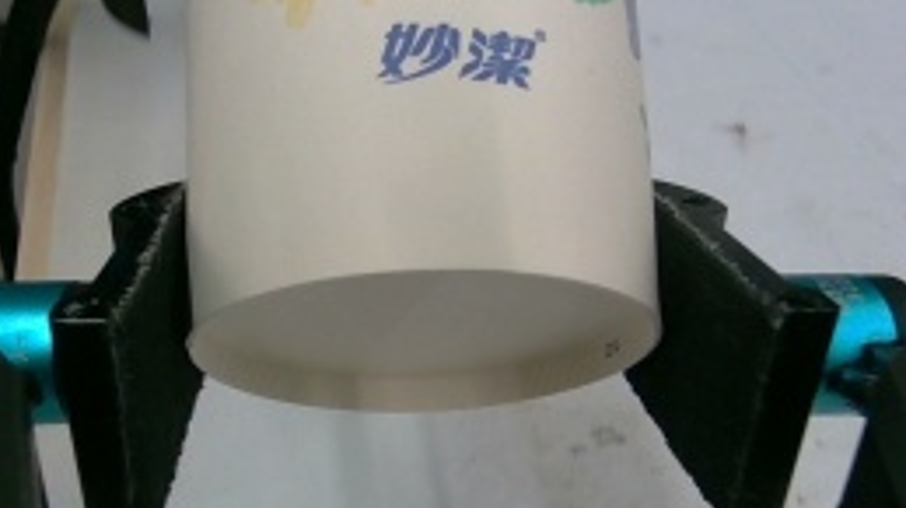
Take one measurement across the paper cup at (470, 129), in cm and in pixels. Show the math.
Physical span ≈ 5.2 cm
Edges: (191, 138), (642, 125)
Apparent span = √((642 − 191)² + (138 − 125)²) = 451 px
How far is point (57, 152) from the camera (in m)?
0.302
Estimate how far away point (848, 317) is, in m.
0.082
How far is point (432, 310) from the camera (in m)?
0.085
